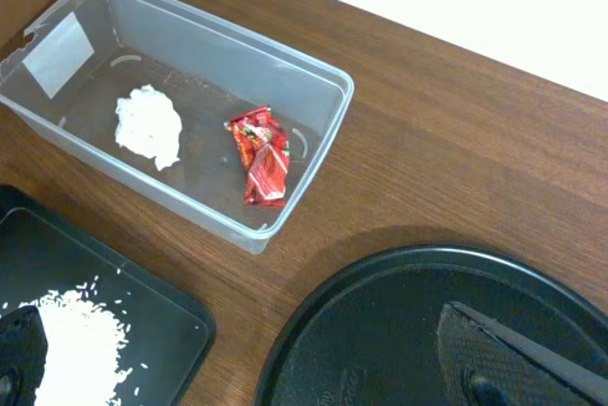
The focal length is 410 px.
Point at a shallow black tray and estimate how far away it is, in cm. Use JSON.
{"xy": [10, 254], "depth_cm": 40.0}
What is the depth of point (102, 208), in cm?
42.9
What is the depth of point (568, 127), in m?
0.47
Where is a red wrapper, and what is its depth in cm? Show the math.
Pixel: (261, 137)
Endpoints: (243, 163), (288, 152)
Apparent size = sqrt((288 - 243)^2 + (163 - 152)^2) = 46 px
True size ≈ 5.0 cm
Depth = focal length * true size / apparent size = 410 * 5.0 / 46 = 44.6 cm
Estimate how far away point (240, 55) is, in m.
0.43
